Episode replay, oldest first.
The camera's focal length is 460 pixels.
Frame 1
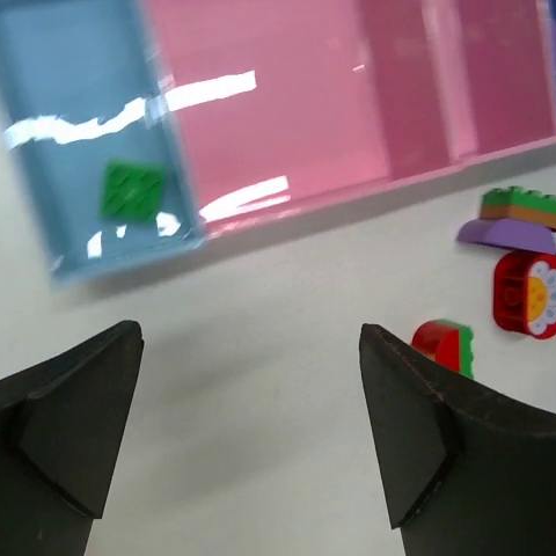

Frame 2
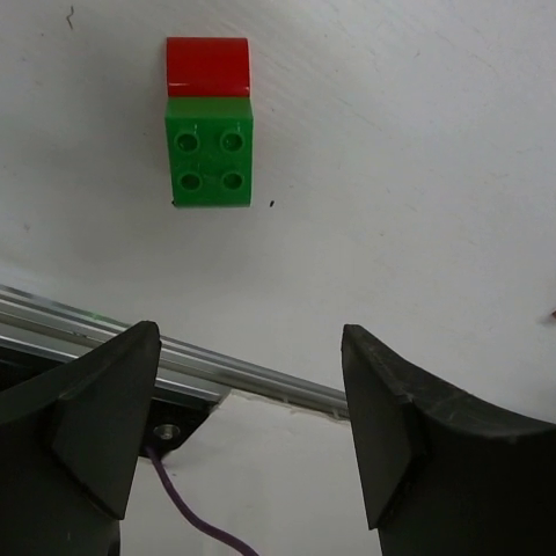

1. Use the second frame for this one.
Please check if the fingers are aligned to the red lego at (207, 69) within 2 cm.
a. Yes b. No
b
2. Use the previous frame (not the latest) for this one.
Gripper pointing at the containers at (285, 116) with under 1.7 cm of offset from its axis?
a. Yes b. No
b
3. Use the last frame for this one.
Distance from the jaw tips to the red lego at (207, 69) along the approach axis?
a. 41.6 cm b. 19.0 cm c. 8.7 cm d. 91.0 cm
c
